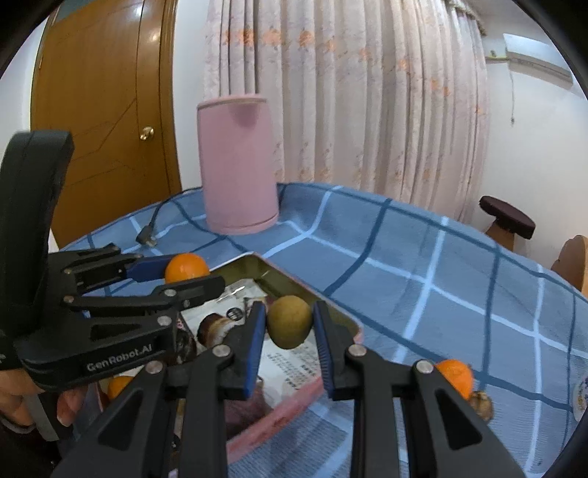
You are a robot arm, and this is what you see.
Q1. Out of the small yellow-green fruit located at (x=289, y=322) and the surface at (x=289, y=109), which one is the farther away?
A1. surface at (x=289, y=109)

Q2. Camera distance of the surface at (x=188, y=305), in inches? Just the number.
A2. 4.8

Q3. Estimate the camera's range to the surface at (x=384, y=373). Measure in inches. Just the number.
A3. 2.4

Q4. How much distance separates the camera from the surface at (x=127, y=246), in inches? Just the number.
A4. 13.2

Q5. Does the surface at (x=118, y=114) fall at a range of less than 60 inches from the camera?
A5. yes

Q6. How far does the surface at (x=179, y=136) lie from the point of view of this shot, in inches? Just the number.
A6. 33.6

